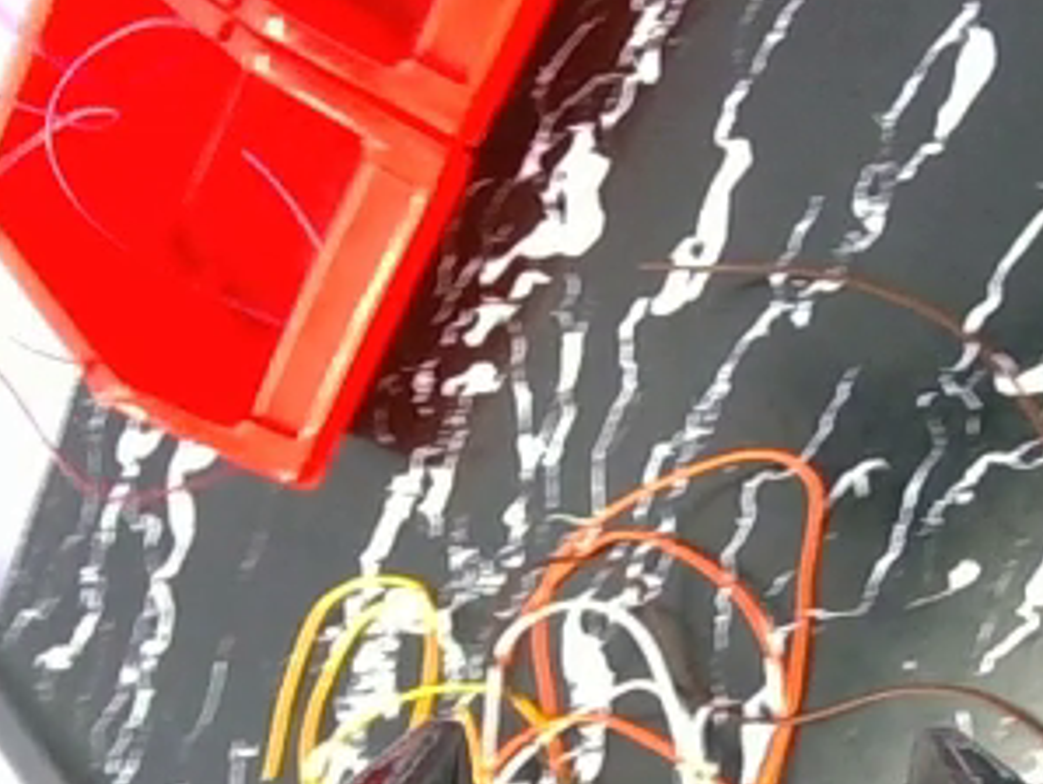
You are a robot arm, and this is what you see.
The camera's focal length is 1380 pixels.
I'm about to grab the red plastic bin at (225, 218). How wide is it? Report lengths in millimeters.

120 millimetres

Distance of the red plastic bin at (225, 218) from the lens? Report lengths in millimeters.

522 millimetres

